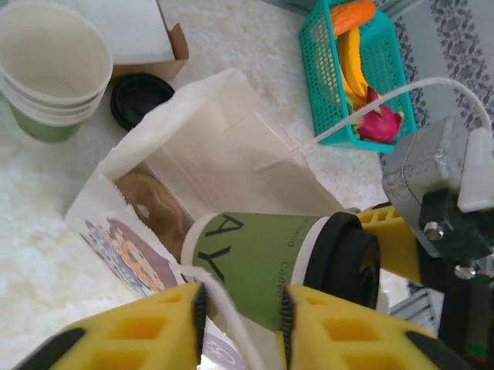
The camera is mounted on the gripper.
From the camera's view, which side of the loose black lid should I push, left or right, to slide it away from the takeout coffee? right
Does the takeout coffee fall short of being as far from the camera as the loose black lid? yes
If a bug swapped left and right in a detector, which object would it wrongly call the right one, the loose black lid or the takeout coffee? the loose black lid
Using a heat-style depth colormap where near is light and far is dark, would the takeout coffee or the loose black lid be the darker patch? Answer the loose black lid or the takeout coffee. the loose black lid
